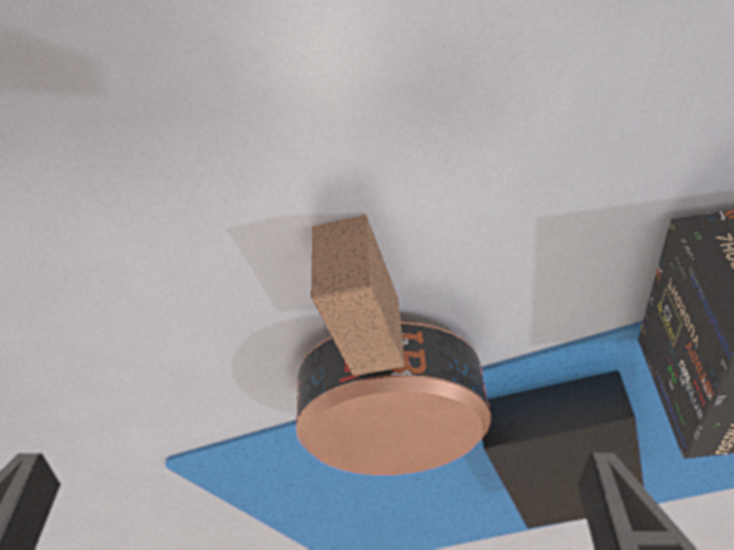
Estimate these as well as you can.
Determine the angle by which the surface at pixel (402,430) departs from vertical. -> Roughly 90 deg
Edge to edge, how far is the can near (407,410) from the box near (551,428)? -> Roughly 1.3 centimeters
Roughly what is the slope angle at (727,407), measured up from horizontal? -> Roughly 0 deg
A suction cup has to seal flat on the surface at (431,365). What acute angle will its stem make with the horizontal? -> Roughly 0 deg
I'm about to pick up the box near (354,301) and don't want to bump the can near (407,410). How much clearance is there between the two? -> Roughly 0.6 centimeters
